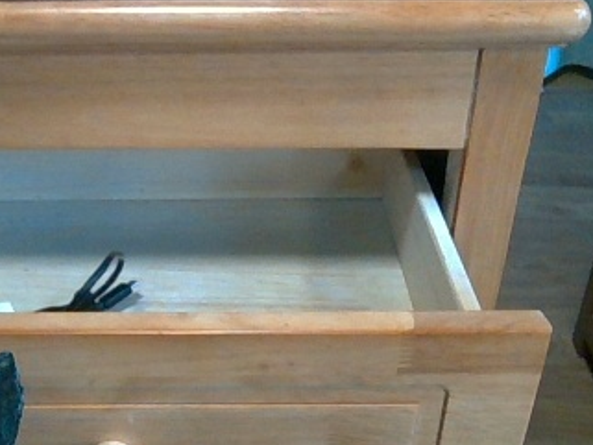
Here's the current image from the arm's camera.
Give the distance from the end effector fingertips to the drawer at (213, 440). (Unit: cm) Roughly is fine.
24 centimetres
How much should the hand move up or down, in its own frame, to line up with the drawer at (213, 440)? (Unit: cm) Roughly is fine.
18 centimetres down
